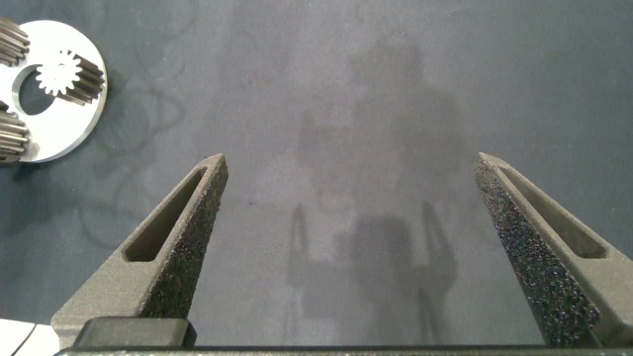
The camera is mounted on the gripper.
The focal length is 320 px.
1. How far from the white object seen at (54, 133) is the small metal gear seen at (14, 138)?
~1.3 inches
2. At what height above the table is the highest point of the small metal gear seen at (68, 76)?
~1.5 inches
